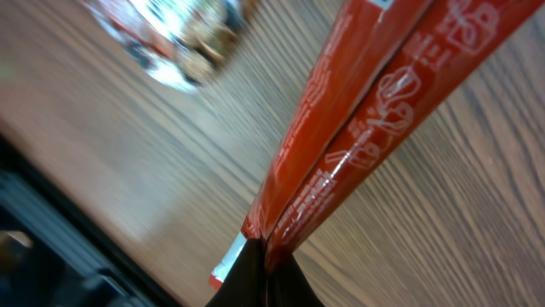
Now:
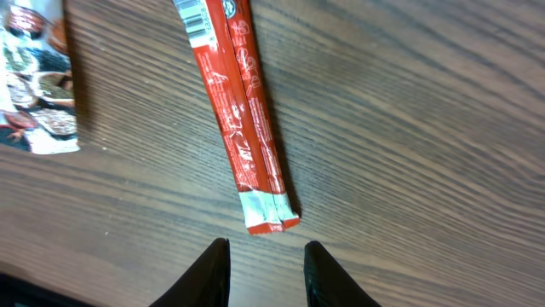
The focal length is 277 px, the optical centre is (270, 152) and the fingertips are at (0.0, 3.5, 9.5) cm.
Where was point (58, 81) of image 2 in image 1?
[225, 38]
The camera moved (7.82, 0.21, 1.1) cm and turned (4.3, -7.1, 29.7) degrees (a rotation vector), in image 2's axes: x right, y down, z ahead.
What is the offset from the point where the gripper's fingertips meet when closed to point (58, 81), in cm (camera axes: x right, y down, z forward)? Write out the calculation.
Same point in image 1: (225, 38)
Lens distortion: small
With the camera's turn undone = (225, 38) rotated by (-4.3, 7.1, -29.7) degrees = (216, 90)
Disparity in x = 216 − 58 = 158 px
Pixels from centre = 216 − 270 = -54 px
Depth = (focal length × move right − pixels from centre × move ahead) ÷ disparity = (277 × 7.82 − (-54) × 1.1) ÷ 158 = (2166.14 − (-59.4)) ÷ 158 = 2225.54 ÷ 158 = 14.1 cm
Right of the camera = (x − centre x) × depth ÷ focal length = (58 − 270) × 14.1 ÷ 277 = -10.8 cm
Down from the camera = (y − centre y) × depth ÷ focal length = (81 − 152) × 14.1 ÷ 277 = -3.6 cm
Offset = (right, down, depth) − fingertips = (-10.8, -3.6, 14.1) − (0.0, 3.5, 9.5) = (-10.8, -7.1, 4.6) cm
Would closing now pinch that exact spot? no
